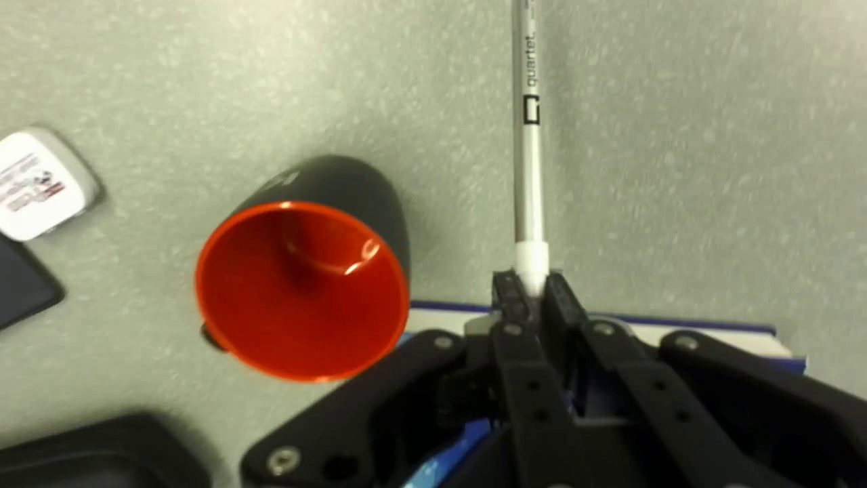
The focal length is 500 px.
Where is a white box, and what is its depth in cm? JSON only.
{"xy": [44, 183], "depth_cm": 26.0}
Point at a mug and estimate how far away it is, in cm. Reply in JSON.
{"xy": [305, 292], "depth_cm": 27.1}
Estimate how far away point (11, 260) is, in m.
0.29
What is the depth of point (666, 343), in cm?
12.1
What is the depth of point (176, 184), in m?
0.28
